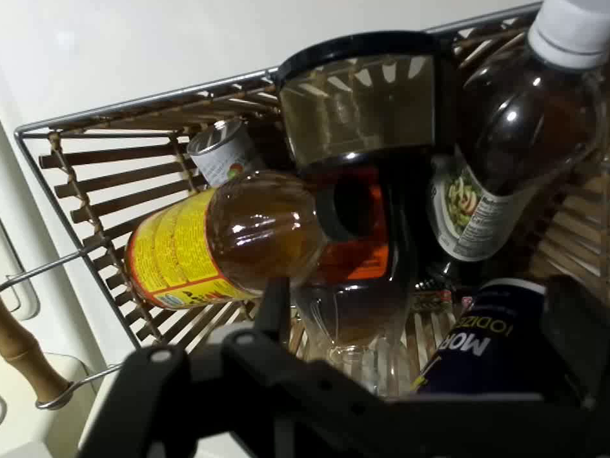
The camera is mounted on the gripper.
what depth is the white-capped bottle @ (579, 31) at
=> About 6.4 inches
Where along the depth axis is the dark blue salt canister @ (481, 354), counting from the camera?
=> About 10.1 inches
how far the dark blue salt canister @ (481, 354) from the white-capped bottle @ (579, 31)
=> About 6.6 inches
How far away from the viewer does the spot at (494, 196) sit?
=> About 8.8 inches
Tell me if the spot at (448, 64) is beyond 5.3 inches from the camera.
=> Yes
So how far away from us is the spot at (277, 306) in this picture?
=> About 5.3 inches
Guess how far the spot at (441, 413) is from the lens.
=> About 3.5 inches
